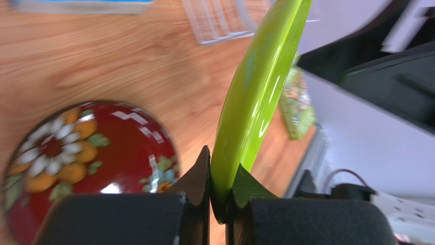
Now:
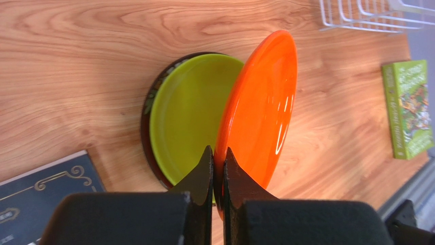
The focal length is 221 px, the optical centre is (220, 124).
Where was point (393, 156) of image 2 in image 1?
[289, 138]
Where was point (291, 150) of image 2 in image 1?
hidden
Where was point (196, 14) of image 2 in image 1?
[43, 67]
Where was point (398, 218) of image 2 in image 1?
[302, 189]
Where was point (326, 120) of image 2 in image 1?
hidden
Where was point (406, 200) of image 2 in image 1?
[306, 170]
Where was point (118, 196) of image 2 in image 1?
on the gripper
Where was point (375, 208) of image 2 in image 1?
[284, 188]
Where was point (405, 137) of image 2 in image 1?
[295, 121]
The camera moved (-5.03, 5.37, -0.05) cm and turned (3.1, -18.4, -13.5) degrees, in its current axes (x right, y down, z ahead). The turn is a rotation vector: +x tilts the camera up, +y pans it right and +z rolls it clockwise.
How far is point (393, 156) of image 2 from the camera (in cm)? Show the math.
Same point in image 1: (289, 138)
Lens distortion: small
Without the rotation = (289, 138) rotated by (-3.1, 18.4, 13.5) degrees = (371, 182)
Parallax in y = 182 - 156 = 26 px
Pixels from centre = 182 - 124 = 58 px
Depth = (focal length * move down - pixels from centre * move ahead) / parallax = (221 * 5.37 - 58 * (-0.05)) / 26 = (1186.77 - (-2.9)) / 26 = 1189.67 / 26 = 45.8 cm
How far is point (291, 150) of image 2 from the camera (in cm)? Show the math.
Same point in image 1: hidden, so can't triangulate
Depth: about 31.0 cm
